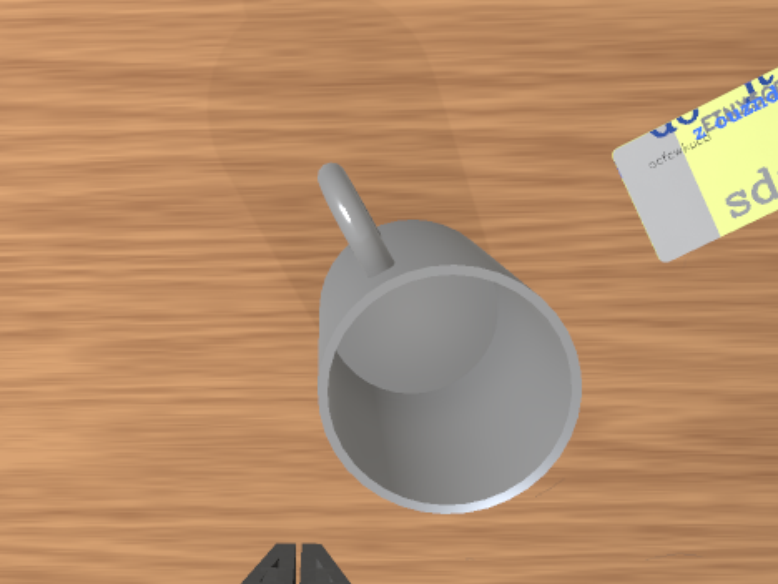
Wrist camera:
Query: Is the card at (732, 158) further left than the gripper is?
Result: no
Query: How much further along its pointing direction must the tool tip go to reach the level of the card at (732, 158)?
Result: Around 17.5 centimetres to go.
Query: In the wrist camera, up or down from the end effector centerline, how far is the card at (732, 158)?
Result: Go 6.4 centimetres up.
